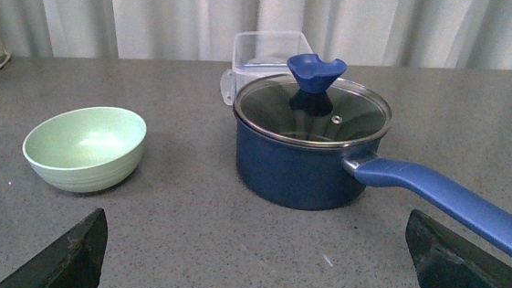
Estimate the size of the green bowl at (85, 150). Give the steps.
Real span: about 12.5 cm
Edge pixels: (23, 149), (142, 149)
Span in pixels = 142 - 23 = 119 px
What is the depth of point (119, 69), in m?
0.727
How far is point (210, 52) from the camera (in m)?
0.769
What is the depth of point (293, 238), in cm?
35.0
